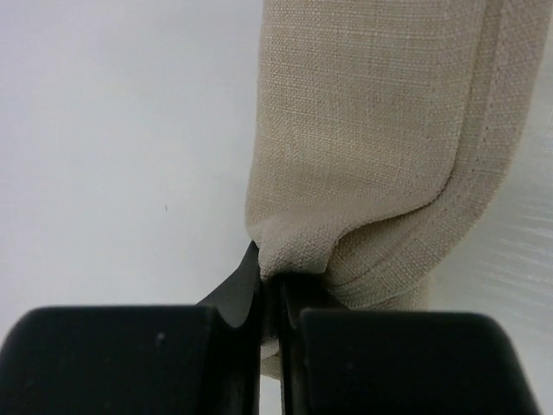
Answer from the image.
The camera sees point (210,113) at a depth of 6.2 in.
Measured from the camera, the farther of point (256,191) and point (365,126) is point (256,191).
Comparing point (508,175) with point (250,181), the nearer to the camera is point (508,175).
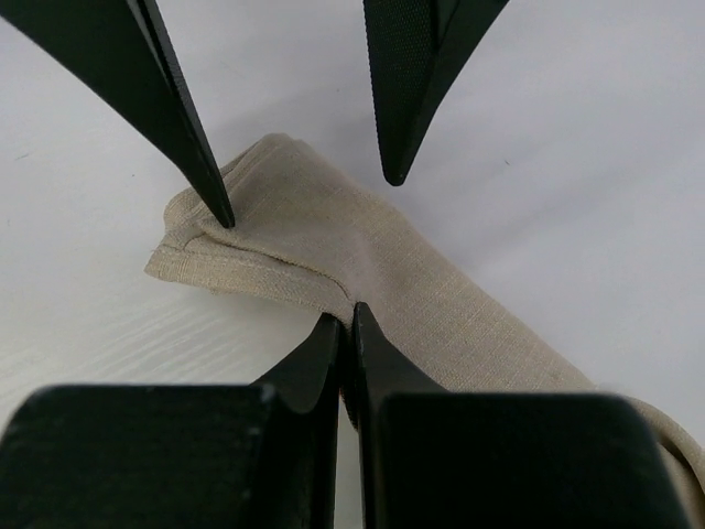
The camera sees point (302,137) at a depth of 8.7 in.
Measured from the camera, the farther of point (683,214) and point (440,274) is point (683,214).
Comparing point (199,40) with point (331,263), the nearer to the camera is point (331,263).
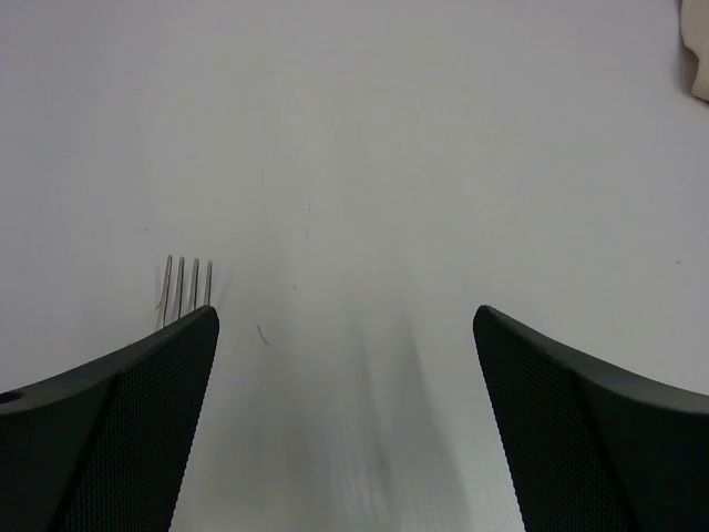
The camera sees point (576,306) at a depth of 9.0 in.
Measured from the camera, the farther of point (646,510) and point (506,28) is point (506,28).
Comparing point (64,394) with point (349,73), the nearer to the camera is point (64,394).
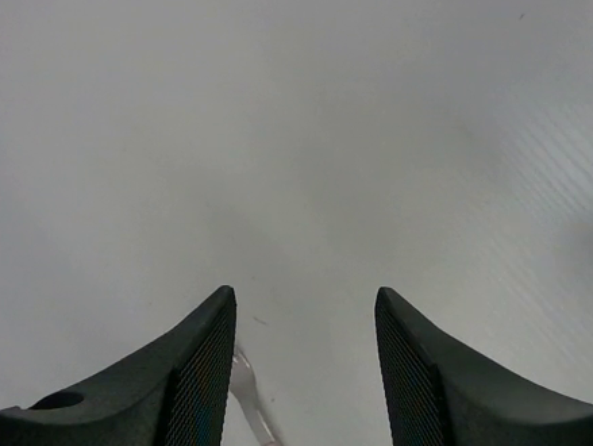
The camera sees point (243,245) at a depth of 13.8 in.
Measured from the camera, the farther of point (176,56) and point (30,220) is point (30,220).
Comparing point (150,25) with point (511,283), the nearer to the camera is point (511,283).
